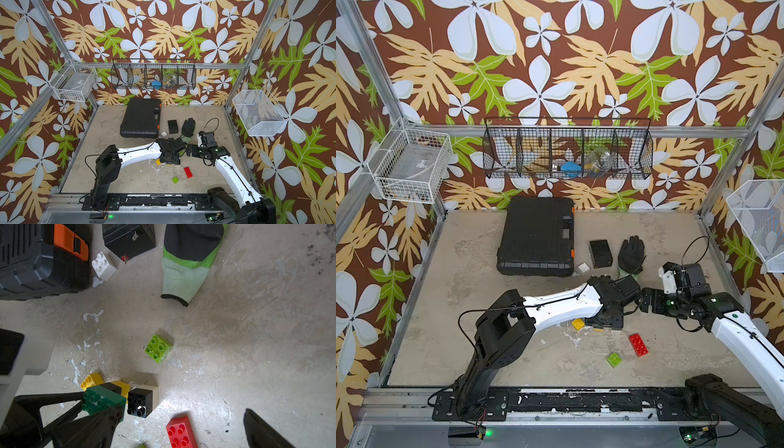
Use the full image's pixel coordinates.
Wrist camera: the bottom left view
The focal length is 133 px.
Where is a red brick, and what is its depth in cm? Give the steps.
Location: (182, 439)
Edges: (170, 444), (194, 436)
Span in pixels = √((194 - 170)² + (444 - 436)²) = 25 px
Physical span ≈ 3.6 cm
Distance = focal length · physical span / span in pixels = 133 · 3.6 / 25 = 19.2 cm
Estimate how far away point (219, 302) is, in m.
0.196
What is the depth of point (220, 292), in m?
0.196
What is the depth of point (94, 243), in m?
0.279
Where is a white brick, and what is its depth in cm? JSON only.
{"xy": [103, 265], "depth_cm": 24.4}
